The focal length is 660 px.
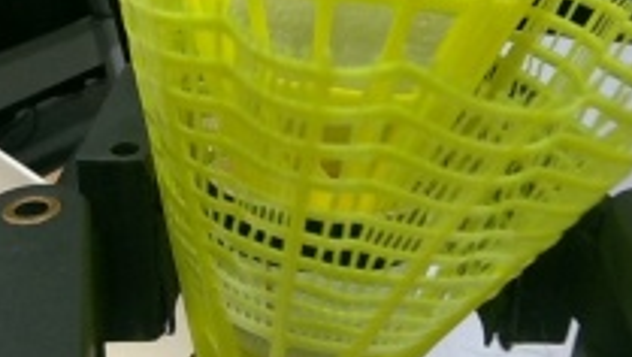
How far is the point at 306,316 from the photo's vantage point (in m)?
0.07

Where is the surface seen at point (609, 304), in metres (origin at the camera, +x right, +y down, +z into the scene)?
(0.035, 0.015, 0.084)

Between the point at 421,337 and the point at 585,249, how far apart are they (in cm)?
2.5

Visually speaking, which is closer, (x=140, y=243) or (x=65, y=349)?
(x=65, y=349)

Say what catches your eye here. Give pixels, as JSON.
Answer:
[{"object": "yellow shuttlecock", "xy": [382, 71]}]

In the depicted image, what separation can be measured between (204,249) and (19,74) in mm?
1911

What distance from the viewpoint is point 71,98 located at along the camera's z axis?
2341 millimetres

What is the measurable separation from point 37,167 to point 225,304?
79.38 inches

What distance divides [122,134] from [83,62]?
1981 mm

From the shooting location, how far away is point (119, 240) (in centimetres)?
8.5

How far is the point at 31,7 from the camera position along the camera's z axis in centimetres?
176.4

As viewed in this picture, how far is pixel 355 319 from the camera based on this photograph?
74 mm

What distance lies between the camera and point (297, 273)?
2.78 inches

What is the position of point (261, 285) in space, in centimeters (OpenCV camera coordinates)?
(-0.6, 1.2, 7.2)

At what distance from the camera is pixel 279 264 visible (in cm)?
7.2

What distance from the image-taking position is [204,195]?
0.224ft
